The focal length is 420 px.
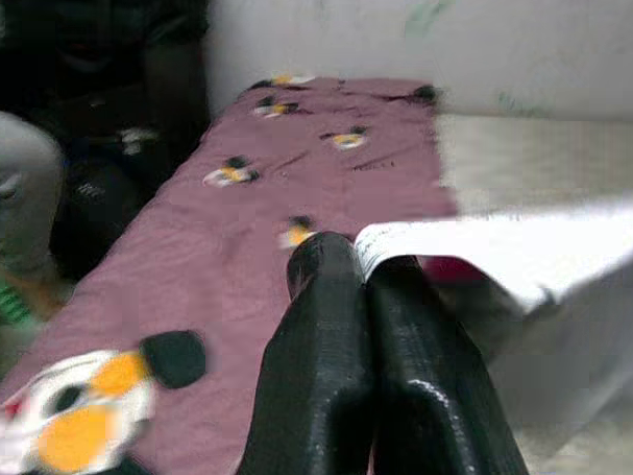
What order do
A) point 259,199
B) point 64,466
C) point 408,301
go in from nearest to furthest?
1. point 408,301
2. point 64,466
3. point 259,199

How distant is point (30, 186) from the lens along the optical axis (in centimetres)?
84.1

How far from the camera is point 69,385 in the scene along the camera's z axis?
0.48 m

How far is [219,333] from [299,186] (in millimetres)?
401

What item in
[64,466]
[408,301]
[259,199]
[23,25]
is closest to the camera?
[408,301]

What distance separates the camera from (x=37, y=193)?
2.820 feet

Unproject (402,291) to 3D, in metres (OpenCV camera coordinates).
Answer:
(0.014, 0.009, 0.070)

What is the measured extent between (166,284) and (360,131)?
0.65 metres

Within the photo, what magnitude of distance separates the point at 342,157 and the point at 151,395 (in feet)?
2.13

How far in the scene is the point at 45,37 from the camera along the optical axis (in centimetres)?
96.5

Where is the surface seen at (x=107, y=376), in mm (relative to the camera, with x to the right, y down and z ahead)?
(-239, 159, 488)

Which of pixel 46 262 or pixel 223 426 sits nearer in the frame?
pixel 223 426

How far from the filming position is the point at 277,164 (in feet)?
3.07

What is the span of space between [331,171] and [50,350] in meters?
0.59

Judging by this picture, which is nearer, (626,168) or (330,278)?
(330,278)

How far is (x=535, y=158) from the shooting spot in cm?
101.6

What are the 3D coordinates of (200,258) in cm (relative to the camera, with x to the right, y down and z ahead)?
(-18.2, 3.3, 66.8)

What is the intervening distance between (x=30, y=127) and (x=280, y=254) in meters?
0.58

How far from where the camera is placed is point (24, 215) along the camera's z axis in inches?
34.41

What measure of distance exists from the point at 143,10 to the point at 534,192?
0.93 metres

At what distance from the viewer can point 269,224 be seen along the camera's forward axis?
2.449 ft

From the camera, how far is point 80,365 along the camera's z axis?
503 mm

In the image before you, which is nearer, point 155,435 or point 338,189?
point 155,435
